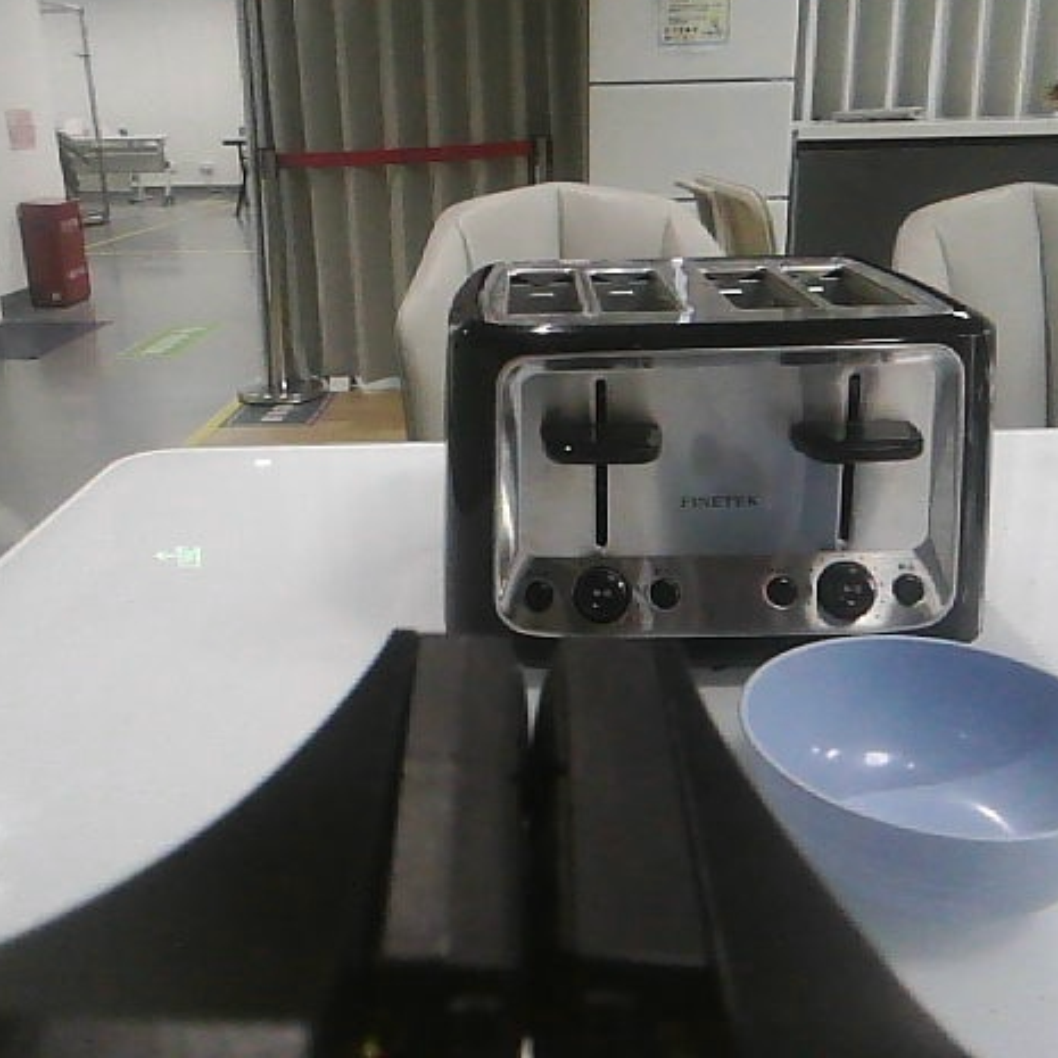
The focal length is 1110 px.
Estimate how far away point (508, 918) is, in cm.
7.6
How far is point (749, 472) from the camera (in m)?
0.52
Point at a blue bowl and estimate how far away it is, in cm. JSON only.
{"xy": [940, 774], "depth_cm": 45.1}
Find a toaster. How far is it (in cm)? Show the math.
Position in the image: (713, 453)
Opposite edges: (449, 455), (986, 455)
Span in pixels = 986 - 449 = 537 px
Real span ~ 24.7 cm
Distance from the camera = focal length * real span / span in pixels = 1110 * 24.7 / 537 = 51.1 cm
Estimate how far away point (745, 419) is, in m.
0.51
